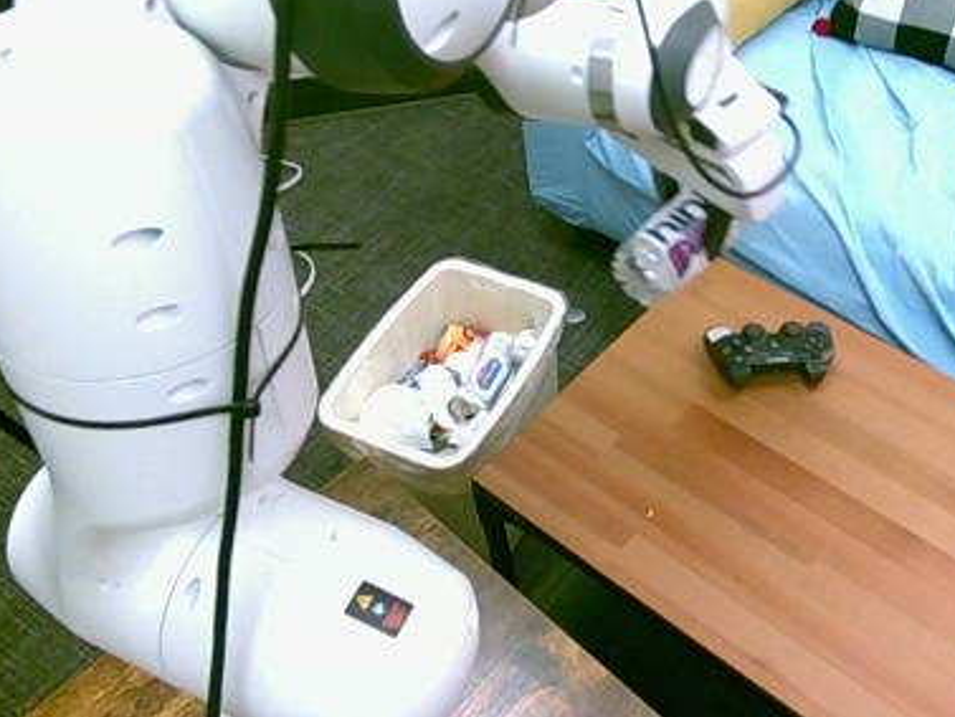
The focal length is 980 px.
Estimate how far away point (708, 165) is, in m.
0.85
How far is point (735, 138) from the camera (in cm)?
78.9
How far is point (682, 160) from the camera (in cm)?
88.3
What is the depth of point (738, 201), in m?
0.85
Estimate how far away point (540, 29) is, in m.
0.71
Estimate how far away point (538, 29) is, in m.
0.71
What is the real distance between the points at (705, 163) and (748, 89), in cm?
7.7
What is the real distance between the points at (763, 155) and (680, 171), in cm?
10.6
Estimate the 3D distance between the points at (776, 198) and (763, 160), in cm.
4.4
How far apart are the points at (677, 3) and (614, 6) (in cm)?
4.5
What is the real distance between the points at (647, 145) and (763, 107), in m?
0.15
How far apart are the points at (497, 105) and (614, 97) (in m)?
0.10
